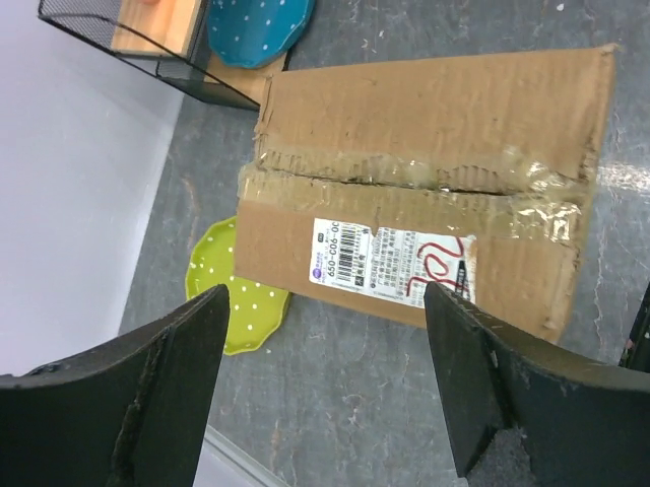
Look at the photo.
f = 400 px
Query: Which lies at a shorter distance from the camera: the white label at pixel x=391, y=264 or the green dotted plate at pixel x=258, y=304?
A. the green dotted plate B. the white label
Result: B.
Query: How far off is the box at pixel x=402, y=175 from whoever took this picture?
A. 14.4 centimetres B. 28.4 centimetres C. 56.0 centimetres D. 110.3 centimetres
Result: B.
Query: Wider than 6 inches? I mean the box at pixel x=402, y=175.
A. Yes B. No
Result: A.
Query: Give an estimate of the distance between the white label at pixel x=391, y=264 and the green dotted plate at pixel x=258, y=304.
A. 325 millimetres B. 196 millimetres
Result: A.
